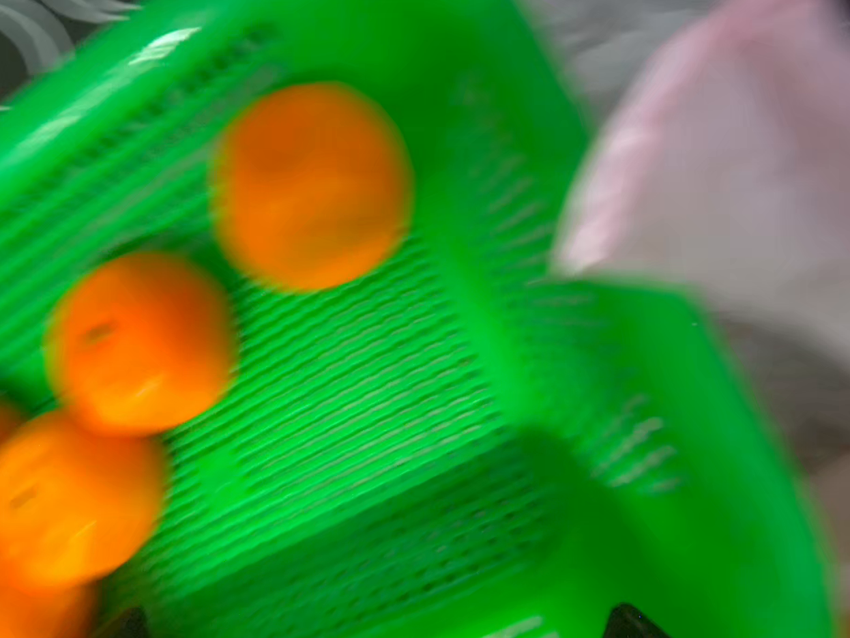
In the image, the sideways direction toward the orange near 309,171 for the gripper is left.
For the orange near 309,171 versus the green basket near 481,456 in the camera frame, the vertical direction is up.
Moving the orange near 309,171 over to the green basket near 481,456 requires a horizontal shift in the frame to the right.
